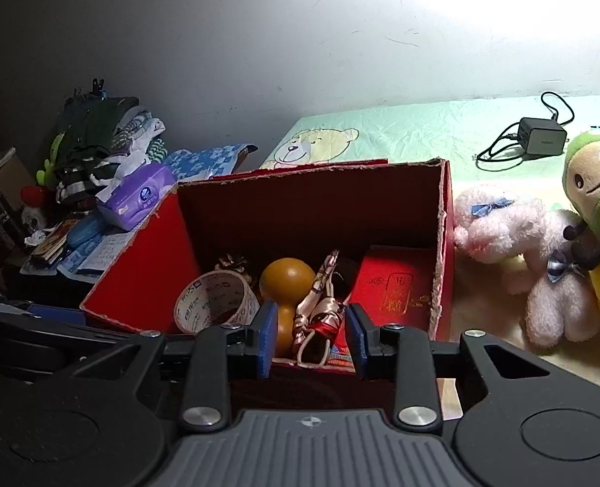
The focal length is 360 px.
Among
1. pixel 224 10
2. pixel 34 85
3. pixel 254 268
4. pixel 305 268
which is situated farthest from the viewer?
pixel 34 85

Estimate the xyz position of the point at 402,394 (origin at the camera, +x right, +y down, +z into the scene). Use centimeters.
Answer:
(1.9, 2.9, 6.4)

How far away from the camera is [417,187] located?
30.7 centimetres

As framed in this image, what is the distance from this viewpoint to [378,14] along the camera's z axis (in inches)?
22.47

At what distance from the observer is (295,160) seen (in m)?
0.643

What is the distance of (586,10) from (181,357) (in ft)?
2.459

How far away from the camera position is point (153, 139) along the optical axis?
2.852 ft

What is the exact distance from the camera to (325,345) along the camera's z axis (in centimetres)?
29.6

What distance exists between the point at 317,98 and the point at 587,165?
61.3 cm

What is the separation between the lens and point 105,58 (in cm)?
84.4

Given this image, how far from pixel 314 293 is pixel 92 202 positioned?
67.1 cm

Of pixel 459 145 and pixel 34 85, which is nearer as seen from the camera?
pixel 459 145

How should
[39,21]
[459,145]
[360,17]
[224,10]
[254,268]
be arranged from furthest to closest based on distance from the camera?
[39,21]
[224,10]
[360,17]
[459,145]
[254,268]

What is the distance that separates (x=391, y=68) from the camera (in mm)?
642

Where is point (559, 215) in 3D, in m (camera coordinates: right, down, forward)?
(0.225, -0.021, 0.262)

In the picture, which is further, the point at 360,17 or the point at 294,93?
the point at 294,93

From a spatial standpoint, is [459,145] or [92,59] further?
[92,59]

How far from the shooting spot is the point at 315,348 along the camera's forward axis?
0.969 ft

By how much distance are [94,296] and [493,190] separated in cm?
39.1

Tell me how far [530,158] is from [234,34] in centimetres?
63.1

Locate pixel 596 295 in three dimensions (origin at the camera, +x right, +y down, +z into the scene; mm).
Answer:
(245, 49, 231)

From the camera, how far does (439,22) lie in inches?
21.32

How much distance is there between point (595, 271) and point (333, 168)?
0.243 metres
